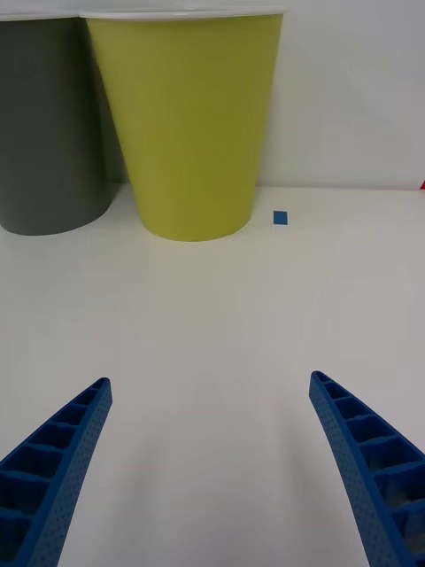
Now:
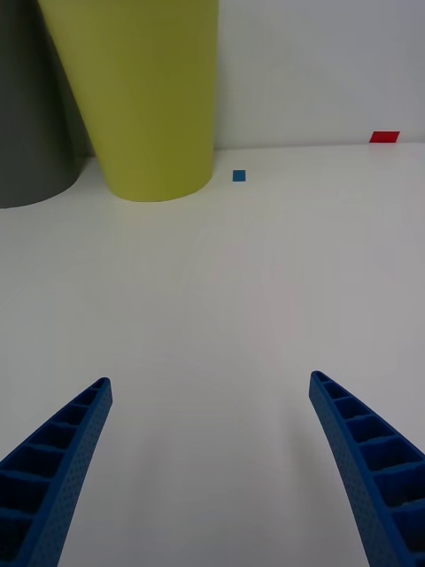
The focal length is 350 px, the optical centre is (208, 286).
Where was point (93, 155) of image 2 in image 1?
[127, 182]
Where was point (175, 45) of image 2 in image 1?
[231, 83]
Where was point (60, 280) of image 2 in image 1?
[84, 327]
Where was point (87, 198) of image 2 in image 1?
[118, 230]
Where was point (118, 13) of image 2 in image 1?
[174, 49]
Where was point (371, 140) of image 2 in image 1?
[422, 187]
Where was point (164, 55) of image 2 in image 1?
[217, 93]
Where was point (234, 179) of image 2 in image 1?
[275, 221]
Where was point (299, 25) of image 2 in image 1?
[358, 65]
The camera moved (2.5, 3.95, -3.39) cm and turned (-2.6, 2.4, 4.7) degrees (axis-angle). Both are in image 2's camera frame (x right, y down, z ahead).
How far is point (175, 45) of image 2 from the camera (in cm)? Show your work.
Match in image 1: (231, 83)
Lens distortion: small
Corrected for the turn = (231, 83) rotated by (2.6, -2.4, -4.7) degrees = (199, 61)
Shift in x = 199 − 175 = 24 px
Pixels from centre = 199 − 208 = -9 px
Depth = (focal length × move right − pixels from centre × move ahead) / shift = (350 × 2.5 − (-9) × (-3.39)) / 24 = (875 − 30.51) / 24 = 844.49 / 24 = 35.2 cm
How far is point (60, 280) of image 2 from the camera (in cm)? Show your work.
Match in image 1: (84, 327)
Lens distortion: small
Corrected for the turn = (84, 327) rotated by (2.6, -2.4, -4.7) degrees = (71, 322)
Shift in y = 322 − 280 = 42 px
Pixels from centre = 322 − 286 = 36 px
Depth = (focal length × move down − pixels from centre × move ahead) / shift = (350 × 3.95 − 36 × (-3.39)) / 42 = (1382.5 − (-122.04)) / 42 = 1504.54 / 42 = 35.8 cm
